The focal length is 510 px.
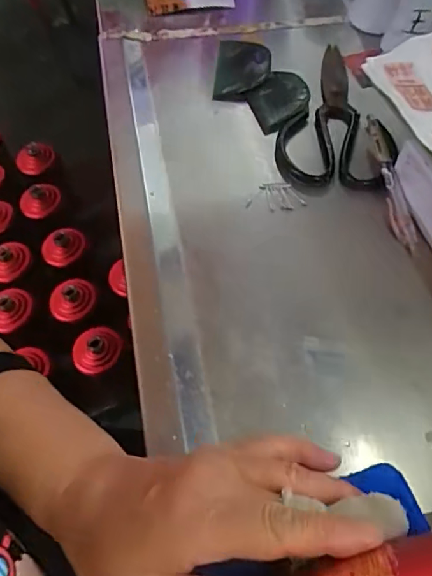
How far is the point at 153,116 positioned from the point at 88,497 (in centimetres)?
33.6

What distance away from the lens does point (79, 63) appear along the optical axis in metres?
1.48

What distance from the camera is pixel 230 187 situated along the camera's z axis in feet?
1.40

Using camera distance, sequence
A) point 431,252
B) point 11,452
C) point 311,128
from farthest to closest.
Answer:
1. point 311,128
2. point 431,252
3. point 11,452

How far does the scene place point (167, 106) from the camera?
471 millimetres

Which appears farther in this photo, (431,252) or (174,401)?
(431,252)

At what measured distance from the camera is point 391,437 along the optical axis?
32.3 cm

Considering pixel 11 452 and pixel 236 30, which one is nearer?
pixel 11 452

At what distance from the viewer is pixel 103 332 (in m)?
0.81

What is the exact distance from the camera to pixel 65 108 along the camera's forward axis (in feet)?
4.52

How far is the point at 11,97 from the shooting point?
1424 millimetres

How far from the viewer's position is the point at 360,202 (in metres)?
0.42

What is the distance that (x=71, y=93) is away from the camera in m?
1.37

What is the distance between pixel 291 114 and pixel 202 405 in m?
0.27

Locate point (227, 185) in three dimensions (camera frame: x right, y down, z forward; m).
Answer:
(0.010, -0.088, 0.429)

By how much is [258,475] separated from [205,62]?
402 mm

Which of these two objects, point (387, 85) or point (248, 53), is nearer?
point (387, 85)

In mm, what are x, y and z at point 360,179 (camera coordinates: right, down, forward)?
(125, -93, 425)

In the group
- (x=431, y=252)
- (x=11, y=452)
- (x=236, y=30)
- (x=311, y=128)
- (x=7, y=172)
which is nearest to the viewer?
(x=11, y=452)

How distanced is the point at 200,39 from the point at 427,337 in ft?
1.22

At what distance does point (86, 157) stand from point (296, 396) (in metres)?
1.22

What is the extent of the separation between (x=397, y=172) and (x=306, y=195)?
7.9 centimetres

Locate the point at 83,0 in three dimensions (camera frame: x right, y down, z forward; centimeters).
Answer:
(-38.5, -83.4, 143.7)
